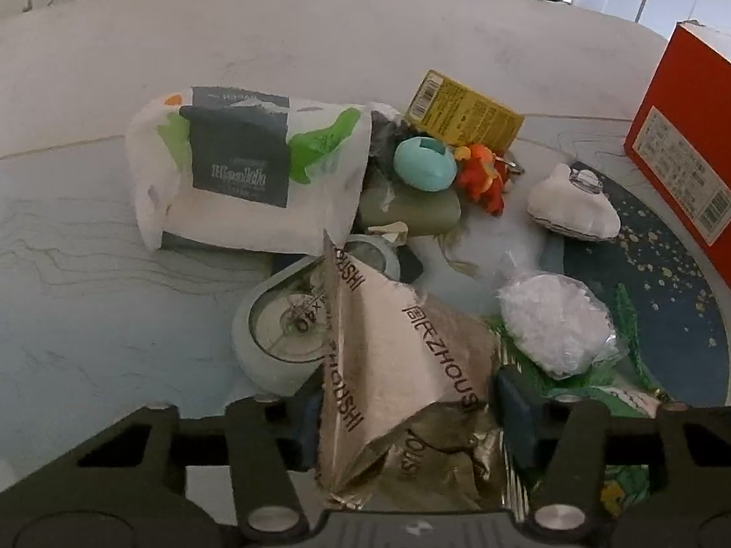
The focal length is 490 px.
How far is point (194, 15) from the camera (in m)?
0.388
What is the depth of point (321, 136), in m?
0.190
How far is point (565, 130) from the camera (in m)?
0.343
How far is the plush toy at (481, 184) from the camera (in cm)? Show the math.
Real size ≈ 3.5 cm
Opposite edges: (479, 144), (483, 208)
Size in the image = √((483 - 479)² + (208 - 144)²) = 64 px
Depth = focal length · real size / size in the image = 490 · 3.5 / 64 = 26.8 cm
